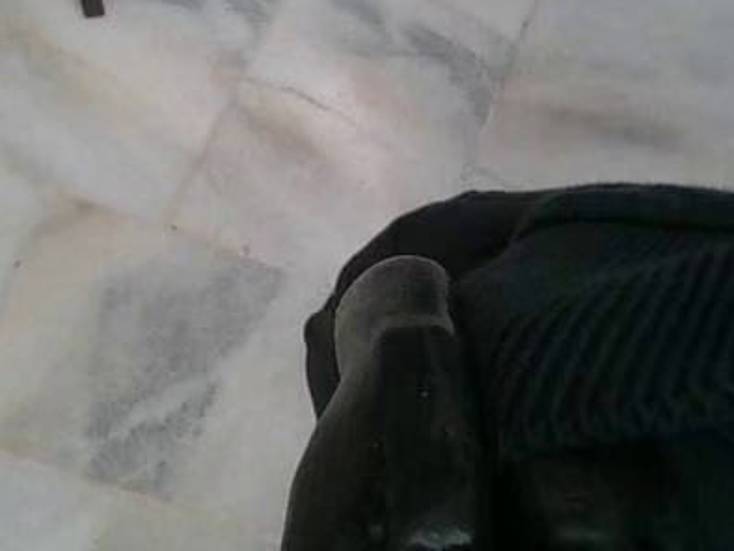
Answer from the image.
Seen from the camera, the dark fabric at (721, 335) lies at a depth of 60 millimeters.
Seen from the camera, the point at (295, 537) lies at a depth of 62 millimeters.
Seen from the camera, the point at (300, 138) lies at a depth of 807 millimeters.
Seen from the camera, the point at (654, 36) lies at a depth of 917 millimeters.
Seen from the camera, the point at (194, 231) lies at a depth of 763 millimeters.
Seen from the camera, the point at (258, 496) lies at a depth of 708 millimeters.
